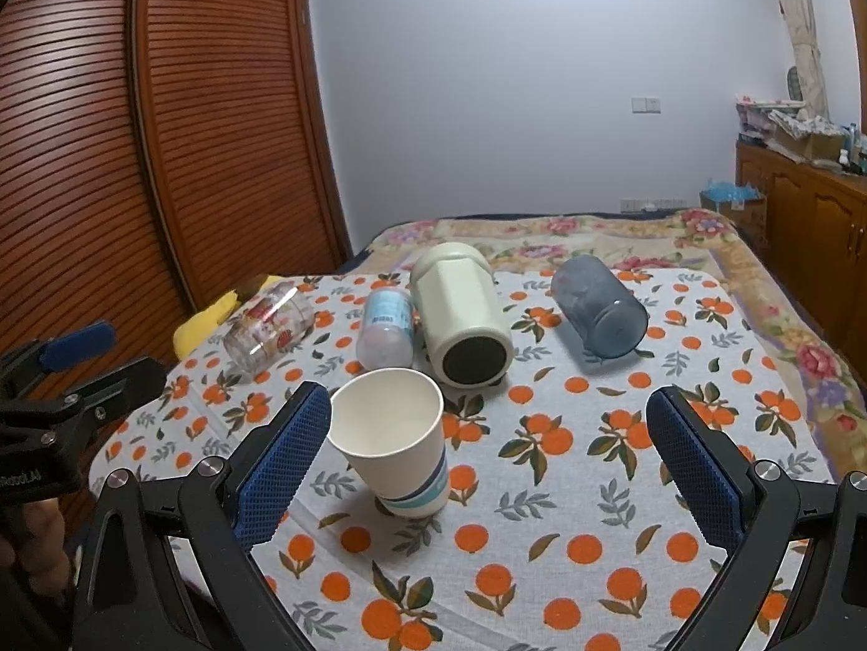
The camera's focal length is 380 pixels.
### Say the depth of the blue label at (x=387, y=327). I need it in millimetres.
336 millimetres.

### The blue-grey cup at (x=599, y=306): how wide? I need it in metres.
0.065 metres.

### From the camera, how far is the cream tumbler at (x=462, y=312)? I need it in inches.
12.3 inches.

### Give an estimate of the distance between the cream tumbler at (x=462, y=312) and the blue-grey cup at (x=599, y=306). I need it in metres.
0.121 metres.

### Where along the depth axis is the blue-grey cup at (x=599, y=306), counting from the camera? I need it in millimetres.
330 millimetres.

